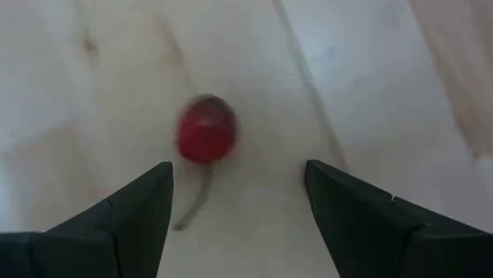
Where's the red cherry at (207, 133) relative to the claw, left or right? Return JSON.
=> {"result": "left"}
